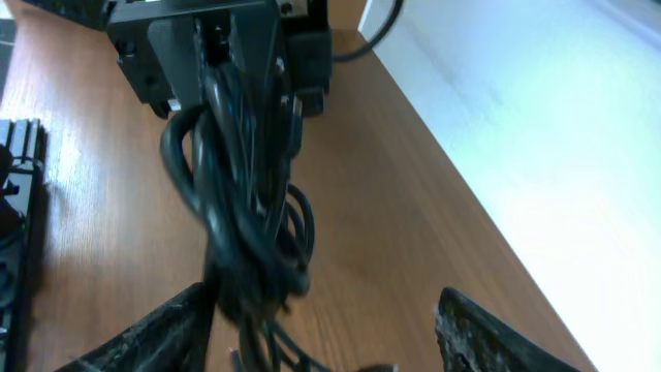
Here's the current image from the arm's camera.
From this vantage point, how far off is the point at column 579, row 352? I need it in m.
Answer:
0.542m
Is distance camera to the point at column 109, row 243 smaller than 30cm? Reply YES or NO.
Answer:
NO
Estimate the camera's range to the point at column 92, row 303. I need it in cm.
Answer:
40.6cm
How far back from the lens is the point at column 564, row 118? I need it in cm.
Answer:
53.0cm
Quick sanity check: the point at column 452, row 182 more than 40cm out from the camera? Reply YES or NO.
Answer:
YES
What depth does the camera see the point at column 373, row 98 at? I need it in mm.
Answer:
834mm
